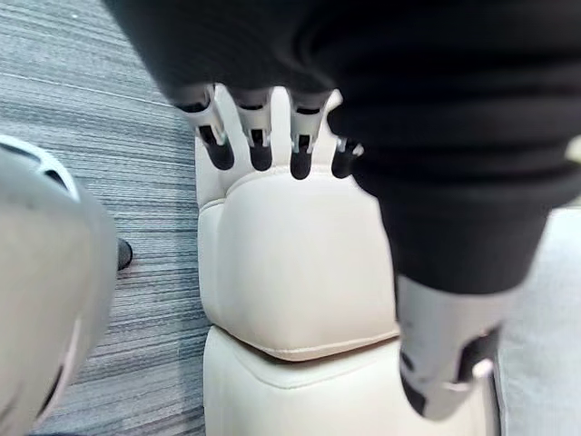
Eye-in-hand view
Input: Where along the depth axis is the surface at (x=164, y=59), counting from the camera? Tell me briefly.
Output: About 6.6 centimetres.
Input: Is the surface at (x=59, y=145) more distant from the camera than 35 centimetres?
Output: Yes
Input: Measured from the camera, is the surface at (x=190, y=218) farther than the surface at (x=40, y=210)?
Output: Yes
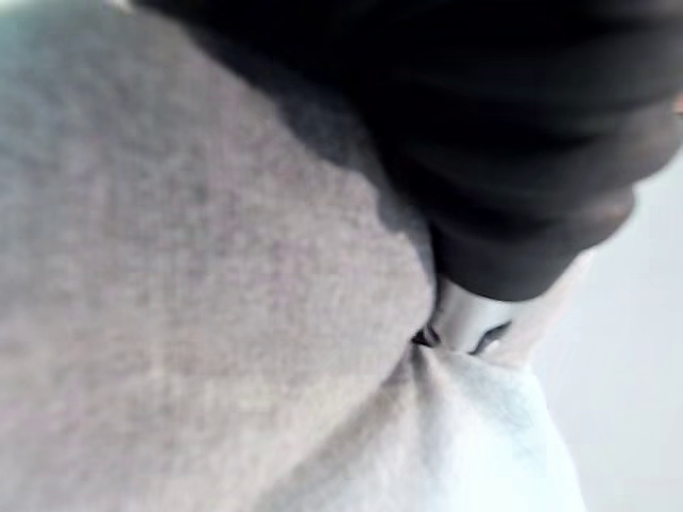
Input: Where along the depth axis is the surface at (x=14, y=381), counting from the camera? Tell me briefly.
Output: About 5.3 centimetres.
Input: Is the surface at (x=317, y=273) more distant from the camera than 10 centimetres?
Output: No
